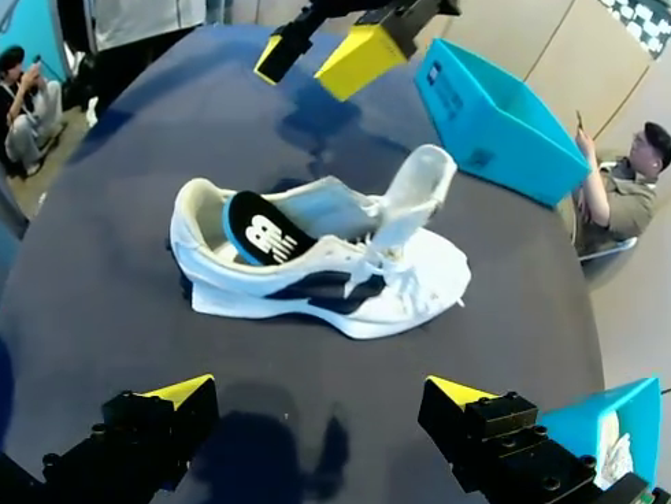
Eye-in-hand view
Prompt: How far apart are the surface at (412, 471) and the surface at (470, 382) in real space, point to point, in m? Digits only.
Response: 0.118

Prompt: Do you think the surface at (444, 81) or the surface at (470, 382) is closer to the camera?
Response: surface at (470, 382)

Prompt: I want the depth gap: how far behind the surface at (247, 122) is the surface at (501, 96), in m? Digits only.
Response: 0.236

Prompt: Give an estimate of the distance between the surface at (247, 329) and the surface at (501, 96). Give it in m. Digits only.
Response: 0.855

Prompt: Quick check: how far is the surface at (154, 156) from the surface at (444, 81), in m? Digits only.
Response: 0.541

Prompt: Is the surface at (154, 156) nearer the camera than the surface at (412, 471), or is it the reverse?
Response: surface at (412, 471)

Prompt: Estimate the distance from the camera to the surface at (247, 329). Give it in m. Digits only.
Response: 0.253

